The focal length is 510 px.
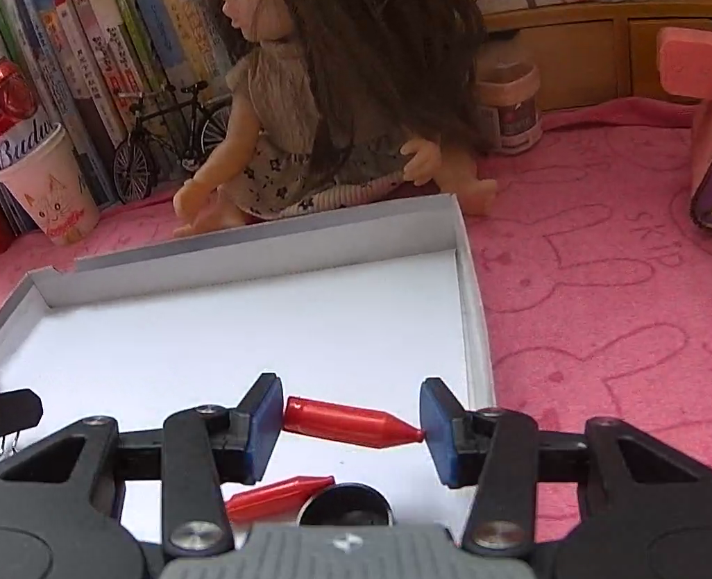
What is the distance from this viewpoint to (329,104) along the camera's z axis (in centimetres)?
30.1

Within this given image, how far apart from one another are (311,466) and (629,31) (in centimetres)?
37.4

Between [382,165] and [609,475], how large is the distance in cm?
27.0

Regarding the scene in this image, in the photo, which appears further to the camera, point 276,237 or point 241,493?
point 276,237

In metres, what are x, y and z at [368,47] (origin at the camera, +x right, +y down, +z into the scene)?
(0.007, -0.132, 0.262)

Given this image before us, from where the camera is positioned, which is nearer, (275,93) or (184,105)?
(275,93)

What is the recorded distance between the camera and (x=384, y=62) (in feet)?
0.88

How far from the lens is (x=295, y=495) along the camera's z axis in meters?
0.18

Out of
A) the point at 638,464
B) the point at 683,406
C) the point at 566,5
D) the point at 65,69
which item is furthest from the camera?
the point at 65,69

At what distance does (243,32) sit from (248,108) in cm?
5.9

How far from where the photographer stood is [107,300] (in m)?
0.32

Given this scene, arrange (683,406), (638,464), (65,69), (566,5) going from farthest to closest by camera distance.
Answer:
(65,69) → (566,5) → (683,406) → (638,464)

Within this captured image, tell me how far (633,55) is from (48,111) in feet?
1.69

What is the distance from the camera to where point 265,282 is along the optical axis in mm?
296

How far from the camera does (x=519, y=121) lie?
1.088 ft

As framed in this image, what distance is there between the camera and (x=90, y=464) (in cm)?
7.0

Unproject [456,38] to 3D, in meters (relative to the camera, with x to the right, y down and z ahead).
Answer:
(0.058, -0.143, 0.268)

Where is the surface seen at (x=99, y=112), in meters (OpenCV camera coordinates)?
(-0.247, -0.167, 0.434)

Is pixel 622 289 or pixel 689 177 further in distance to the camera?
pixel 689 177

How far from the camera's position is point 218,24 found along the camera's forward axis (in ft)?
1.12

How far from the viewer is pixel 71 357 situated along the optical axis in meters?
0.29

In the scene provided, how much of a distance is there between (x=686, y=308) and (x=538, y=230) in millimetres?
98

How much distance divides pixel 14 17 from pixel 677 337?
1.870 ft
